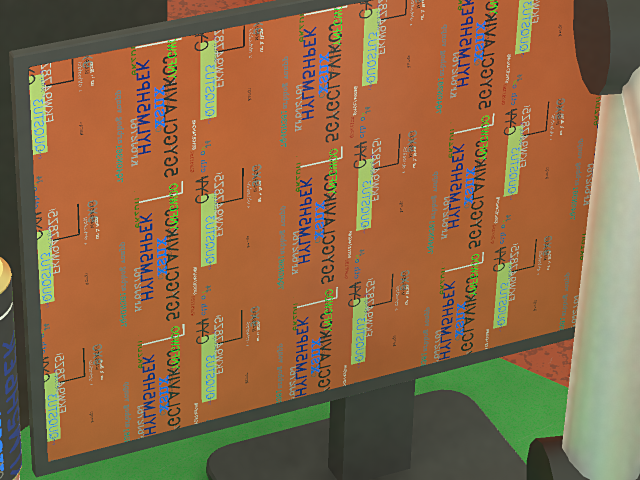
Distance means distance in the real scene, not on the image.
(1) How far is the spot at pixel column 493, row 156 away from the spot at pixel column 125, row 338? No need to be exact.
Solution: 0.3 metres.
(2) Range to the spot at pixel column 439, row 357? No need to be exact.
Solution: 1.7 metres.
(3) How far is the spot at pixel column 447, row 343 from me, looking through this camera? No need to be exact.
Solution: 1.7 metres.
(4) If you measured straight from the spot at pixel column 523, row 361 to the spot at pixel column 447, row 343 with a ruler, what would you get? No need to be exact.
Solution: 1.6 metres.
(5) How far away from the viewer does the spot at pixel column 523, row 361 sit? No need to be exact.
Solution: 3.3 metres.
